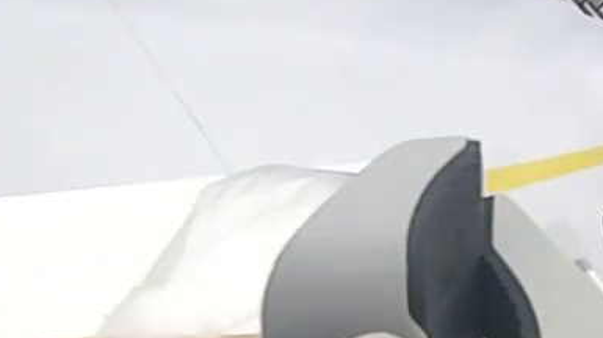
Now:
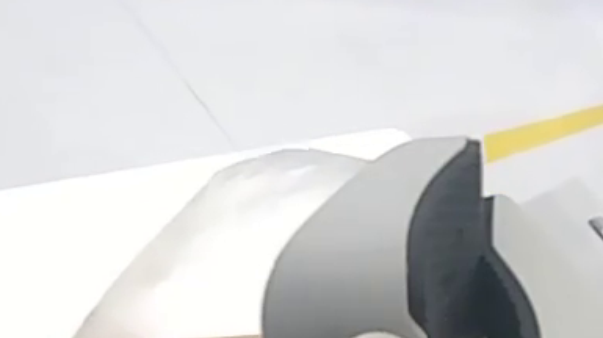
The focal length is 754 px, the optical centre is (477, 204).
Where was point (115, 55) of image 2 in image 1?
[115, 74]
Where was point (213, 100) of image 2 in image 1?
[209, 124]
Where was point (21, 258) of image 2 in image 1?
[40, 262]
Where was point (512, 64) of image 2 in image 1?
[503, 105]
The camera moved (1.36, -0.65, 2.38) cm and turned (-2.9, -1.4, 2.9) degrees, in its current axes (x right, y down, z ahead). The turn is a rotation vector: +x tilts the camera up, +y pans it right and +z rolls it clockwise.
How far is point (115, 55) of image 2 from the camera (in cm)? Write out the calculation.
Match in image 1: (115, 74)
Lens distortion: too large to triangulate
Depth ≈ 162.1 cm
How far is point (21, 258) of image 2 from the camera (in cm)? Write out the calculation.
Match in image 1: (40, 262)
Lens distortion: too large to triangulate
Depth ≈ 41.9 cm
